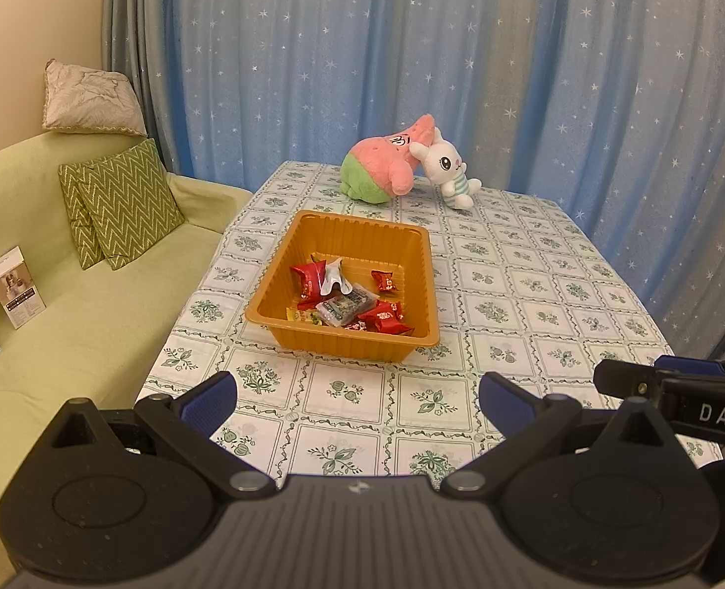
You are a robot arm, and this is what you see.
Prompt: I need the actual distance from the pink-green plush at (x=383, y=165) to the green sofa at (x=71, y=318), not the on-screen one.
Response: Approximately 0.960m.

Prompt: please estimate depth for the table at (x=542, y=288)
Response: About 0.605m.

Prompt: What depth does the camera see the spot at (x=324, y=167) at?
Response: Approximately 0.957m.

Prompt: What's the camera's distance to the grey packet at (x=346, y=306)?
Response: Its depth is about 0.485m.

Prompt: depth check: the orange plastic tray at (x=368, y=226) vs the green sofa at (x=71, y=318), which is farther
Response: The green sofa sits farther back.

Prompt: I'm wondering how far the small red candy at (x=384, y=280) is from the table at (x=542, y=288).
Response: Best guess: 0.292m.

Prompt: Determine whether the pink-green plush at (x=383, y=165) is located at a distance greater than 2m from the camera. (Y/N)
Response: N.

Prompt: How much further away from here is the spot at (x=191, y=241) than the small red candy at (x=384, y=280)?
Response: It's 0.666m farther away.

